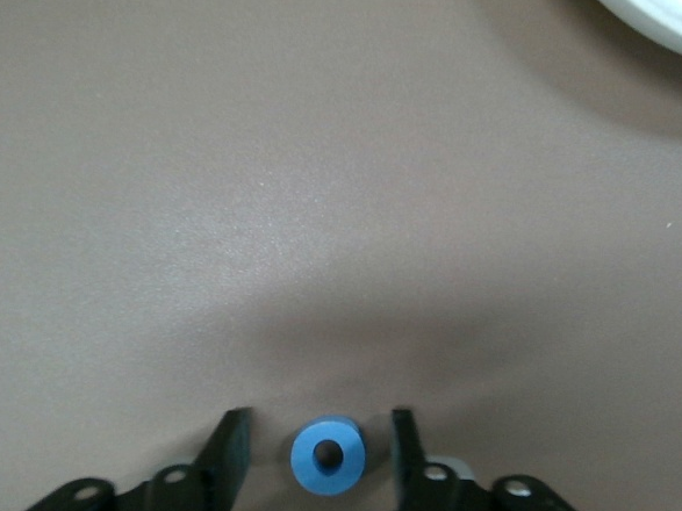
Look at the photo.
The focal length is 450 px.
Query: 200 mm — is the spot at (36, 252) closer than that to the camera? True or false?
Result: True.
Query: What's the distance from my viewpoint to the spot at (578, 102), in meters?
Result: 0.172 m.
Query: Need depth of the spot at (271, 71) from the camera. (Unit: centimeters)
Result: 16.7 cm.
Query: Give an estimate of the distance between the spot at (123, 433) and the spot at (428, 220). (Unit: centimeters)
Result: 13.2 cm.
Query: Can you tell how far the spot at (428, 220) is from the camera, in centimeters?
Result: 16.6 cm.
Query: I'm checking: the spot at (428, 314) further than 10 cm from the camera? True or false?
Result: True.
